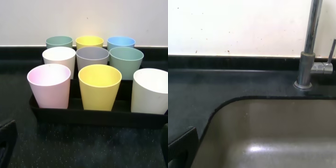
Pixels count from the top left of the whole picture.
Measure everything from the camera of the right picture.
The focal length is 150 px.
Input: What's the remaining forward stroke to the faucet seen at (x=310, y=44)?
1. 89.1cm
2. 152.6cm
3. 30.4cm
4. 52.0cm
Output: 3
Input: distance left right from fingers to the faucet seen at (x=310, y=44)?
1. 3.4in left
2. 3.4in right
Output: 2
